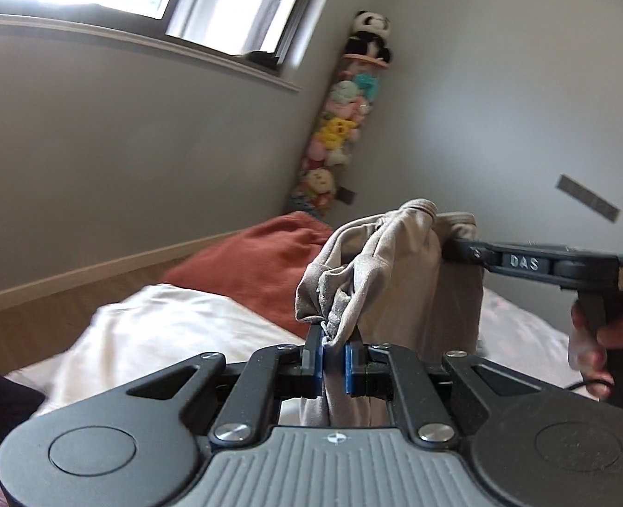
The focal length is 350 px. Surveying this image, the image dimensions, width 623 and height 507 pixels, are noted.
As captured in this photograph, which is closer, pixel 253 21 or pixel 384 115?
pixel 253 21

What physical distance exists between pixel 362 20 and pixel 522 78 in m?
0.986

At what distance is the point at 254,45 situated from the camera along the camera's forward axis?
149.2cm

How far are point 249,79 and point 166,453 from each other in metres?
1.587

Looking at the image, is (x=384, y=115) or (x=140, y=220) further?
(x=384, y=115)

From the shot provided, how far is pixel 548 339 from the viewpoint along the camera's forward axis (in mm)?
935

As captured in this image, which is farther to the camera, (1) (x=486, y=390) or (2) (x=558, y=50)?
(2) (x=558, y=50)

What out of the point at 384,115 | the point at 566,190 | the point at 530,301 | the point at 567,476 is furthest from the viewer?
the point at 384,115

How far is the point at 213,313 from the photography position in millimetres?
367

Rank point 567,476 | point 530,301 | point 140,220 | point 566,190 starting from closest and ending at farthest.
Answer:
1. point 567,476
2. point 140,220
3. point 566,190
4. point 530,301

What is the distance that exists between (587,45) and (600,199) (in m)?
0.923

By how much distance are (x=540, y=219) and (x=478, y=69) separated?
0.930 m

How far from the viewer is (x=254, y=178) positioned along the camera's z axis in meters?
1.799

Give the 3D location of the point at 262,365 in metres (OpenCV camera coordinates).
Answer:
(-0.014, 0.031, 0.091)

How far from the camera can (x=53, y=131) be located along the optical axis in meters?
0.782

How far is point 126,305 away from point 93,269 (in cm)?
107.4

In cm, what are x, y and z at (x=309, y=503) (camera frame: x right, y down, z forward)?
(-0.1, 3.9, 4.3)

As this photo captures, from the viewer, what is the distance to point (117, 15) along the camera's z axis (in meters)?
0.794

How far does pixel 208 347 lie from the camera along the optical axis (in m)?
0.320

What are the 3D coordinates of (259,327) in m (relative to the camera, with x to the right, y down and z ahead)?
(-0.058, 0.082, 0.377)

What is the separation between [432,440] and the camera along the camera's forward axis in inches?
2.17

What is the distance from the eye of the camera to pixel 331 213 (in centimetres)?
225.2

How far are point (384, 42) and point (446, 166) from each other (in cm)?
84.1
